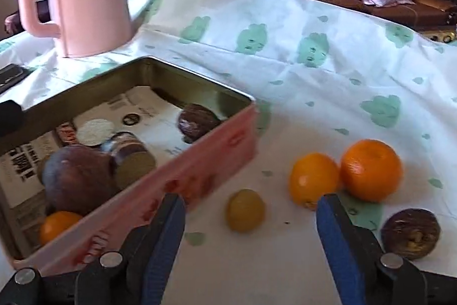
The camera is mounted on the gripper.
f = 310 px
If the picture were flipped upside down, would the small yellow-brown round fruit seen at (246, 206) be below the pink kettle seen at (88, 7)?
No

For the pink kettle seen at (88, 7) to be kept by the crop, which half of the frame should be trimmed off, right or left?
Right

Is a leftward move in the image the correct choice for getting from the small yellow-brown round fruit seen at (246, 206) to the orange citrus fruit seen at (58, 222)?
Yes

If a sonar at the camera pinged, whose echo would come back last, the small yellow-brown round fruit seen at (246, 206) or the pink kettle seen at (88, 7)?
The pink kettle

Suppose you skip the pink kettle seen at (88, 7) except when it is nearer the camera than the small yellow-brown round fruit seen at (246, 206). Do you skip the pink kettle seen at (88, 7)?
Yes

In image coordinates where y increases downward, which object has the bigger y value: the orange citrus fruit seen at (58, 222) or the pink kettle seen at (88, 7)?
The orange citrus fruit

